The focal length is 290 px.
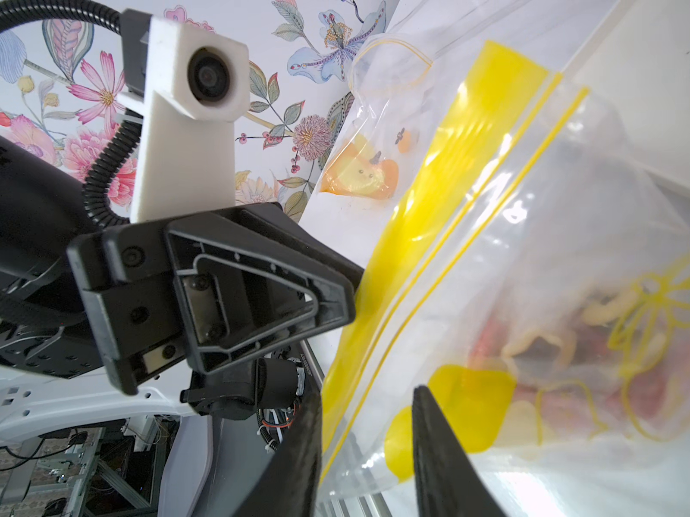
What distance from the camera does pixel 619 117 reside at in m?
0.194

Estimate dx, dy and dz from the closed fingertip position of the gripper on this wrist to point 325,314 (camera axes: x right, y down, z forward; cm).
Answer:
(-1.3, -2.8, 1.1)

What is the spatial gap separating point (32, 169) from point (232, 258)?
133 mm

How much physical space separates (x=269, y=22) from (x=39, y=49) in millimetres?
333

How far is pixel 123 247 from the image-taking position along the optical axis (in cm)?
11.1

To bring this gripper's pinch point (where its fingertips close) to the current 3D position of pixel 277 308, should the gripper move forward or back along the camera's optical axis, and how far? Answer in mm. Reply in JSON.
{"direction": "forward", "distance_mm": 41}

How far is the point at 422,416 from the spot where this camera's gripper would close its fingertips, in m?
0.021

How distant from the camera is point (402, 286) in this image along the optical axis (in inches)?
3.83

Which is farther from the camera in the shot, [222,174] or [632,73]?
[632,73]

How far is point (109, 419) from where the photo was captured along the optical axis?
329 millimetres

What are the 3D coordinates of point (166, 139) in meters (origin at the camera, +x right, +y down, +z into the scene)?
(-0.076, -0.047, 0.127)

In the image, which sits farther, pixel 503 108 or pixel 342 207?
pixel 342 207

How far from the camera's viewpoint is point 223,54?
0.121 metres

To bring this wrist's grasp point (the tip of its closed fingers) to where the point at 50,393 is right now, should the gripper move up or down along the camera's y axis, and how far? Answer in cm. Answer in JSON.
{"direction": "down", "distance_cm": 7.1}

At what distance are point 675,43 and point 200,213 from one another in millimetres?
319

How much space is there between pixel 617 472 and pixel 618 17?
1.004 ft

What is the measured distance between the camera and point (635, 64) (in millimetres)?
197

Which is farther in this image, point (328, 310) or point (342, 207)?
point (342, 207)

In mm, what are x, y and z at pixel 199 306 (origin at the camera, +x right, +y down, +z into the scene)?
(-60, 18, 124)

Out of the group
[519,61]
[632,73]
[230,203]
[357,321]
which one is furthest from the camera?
[632,73]

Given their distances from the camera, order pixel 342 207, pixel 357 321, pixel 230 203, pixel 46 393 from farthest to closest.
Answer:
pixel 342 207 → pixel 46 393 → pixel 230 203 → pixel 357 321

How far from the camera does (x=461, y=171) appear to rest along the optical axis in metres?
0.079

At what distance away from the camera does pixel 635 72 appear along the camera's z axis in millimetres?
196

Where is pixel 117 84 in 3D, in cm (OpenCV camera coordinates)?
(-35.7, -25.6, 47.0)

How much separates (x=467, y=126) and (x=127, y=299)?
13.3 cm

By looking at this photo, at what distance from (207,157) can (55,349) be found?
15.4 cm

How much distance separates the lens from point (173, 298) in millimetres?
128
